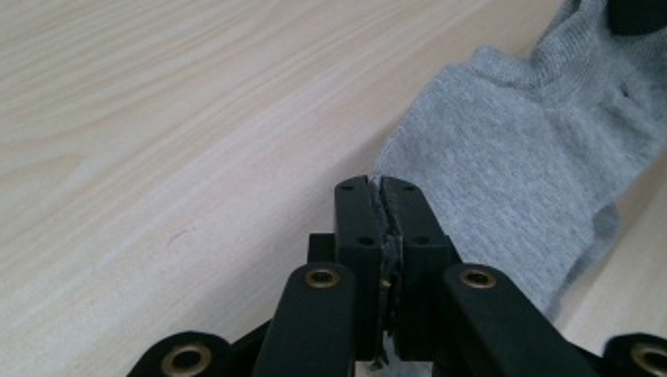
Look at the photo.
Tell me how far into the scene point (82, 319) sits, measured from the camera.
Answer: 15.0 cm
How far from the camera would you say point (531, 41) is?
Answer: 26.9 cm
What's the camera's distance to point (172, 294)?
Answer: 15.9 cm
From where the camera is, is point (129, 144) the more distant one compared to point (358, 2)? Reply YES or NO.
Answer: NO
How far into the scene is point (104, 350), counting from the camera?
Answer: 14.6 cm
